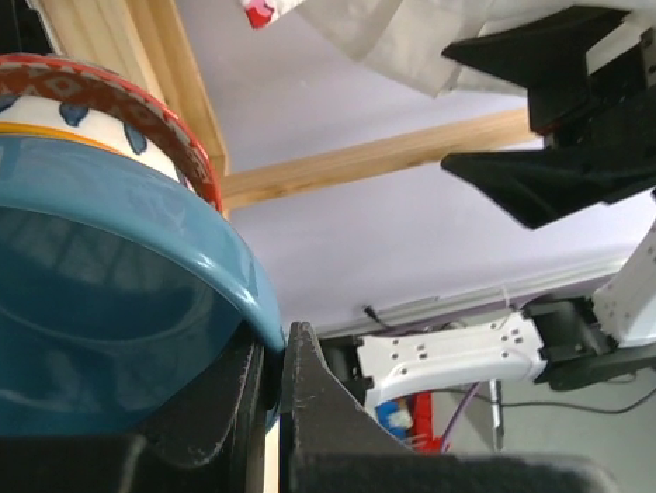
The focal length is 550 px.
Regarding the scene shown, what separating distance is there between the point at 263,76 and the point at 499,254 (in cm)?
50.2

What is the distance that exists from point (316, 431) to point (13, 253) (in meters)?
0.122

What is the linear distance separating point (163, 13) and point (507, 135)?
0.385m

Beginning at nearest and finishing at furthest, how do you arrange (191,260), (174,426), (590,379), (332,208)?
(174,426) → (191,260) → (590,379) → (332,208)

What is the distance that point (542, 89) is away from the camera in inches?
15.59

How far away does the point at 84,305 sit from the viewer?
16.8cm

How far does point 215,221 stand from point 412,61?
12.69 inches

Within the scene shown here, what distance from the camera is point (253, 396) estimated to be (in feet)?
0.303

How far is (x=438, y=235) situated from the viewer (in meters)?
0.881

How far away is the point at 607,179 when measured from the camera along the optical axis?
0.316 metres

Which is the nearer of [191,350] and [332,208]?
[191,350]

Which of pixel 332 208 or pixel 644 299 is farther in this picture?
pixel 332 208

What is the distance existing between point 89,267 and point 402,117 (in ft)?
2.035

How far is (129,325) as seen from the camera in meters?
0.171

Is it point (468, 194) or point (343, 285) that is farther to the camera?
point (343, 285)

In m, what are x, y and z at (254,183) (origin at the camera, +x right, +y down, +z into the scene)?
(-0.078, -0.067, 0.580)

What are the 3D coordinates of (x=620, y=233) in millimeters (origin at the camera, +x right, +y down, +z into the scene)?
(491, -22, 932)

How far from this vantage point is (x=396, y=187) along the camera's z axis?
2.648 ft

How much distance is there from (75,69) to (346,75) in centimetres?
56.4

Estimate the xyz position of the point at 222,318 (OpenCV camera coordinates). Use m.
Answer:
(-0.030, 0.021, 0.157)

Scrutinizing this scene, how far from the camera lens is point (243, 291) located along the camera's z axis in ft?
0.358

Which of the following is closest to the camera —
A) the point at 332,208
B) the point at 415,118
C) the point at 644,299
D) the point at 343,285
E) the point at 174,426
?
the point at 174,426

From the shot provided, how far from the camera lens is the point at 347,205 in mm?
818
